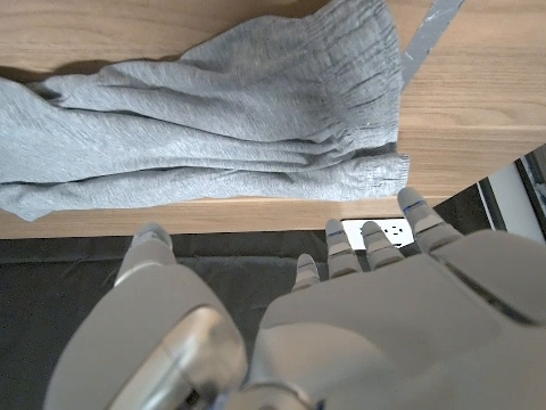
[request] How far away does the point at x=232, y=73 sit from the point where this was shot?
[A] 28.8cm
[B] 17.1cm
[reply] [B] 17.1cm
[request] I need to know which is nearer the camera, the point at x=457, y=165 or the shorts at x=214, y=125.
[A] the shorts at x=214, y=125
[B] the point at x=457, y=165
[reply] [A] the shorts at x=214, y=125
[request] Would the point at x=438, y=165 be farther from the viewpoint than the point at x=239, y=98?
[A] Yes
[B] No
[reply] [A] Yes
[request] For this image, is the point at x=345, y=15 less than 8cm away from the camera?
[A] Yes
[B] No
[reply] [B] No
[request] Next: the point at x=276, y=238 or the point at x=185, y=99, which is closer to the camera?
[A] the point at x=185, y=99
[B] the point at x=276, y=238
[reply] [A] the point at x=185, y=99
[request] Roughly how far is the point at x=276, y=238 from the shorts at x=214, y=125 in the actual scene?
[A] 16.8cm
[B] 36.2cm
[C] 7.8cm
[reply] [B] 36.2cm
